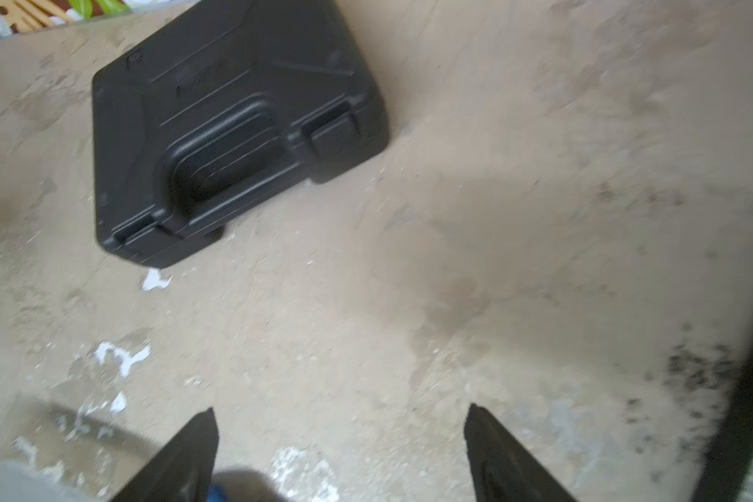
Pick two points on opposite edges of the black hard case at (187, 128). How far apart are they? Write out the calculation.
True size ≈ 22.3 cm
Edges: (95, 178), (353, 39)
Size in the image = √((353 - 95)² + (178 - 39)²) = 293 px
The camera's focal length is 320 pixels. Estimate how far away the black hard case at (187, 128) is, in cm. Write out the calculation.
Distance = focal length · true size / size in the image = 320 · 22.3 / 293 = 24.4 cm
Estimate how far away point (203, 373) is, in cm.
25.1
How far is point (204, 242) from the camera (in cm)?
27.1
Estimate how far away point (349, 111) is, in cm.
20.8
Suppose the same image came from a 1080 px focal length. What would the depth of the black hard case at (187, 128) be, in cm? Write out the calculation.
Distance = focal length · true size / size in the image = 1080 · 22.3 / 293 = 82.2 cm
